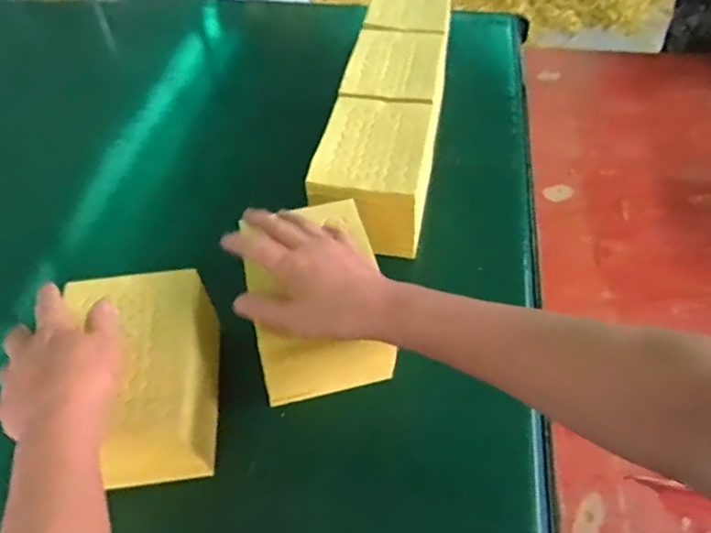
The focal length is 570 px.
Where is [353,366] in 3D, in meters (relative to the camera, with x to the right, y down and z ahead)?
(-0.002, 0.098, 0.553)

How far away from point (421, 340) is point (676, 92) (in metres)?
0.755

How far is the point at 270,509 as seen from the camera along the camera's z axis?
1.585 ft

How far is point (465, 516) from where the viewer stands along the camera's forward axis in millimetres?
480

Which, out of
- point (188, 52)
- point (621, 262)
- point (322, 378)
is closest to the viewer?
point (322, 378)

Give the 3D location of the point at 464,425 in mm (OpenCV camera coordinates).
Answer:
(99, 146, 519)

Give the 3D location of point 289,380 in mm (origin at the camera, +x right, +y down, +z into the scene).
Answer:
(-63, 110, 545)

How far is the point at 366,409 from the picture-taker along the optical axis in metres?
0.537

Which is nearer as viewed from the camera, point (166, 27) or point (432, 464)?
point (432, 464)

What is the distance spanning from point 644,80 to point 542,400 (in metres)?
0.748

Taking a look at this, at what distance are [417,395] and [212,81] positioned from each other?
3.482ft

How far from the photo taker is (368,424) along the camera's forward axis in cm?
52.8

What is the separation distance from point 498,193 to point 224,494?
52.9cm

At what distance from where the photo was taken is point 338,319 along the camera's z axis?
0.424 m

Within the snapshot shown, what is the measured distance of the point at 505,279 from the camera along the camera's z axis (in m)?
0.701

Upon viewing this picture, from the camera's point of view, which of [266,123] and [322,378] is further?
[266,123]

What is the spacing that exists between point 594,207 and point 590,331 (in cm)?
41.4

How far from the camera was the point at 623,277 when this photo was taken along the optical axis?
64.4cm

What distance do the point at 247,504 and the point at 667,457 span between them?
327 millimetres

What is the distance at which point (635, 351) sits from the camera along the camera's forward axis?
0.338 m

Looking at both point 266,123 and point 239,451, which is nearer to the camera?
point 239,451

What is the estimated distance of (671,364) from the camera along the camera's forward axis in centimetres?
32.7

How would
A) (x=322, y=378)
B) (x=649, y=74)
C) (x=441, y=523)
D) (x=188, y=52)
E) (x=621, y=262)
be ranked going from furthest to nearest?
1. (x=188, y=52)
2. (x=649, y=74)
3. (x=621, y=262)
4. (x=322, y=378)
5. (x=441, y=523)
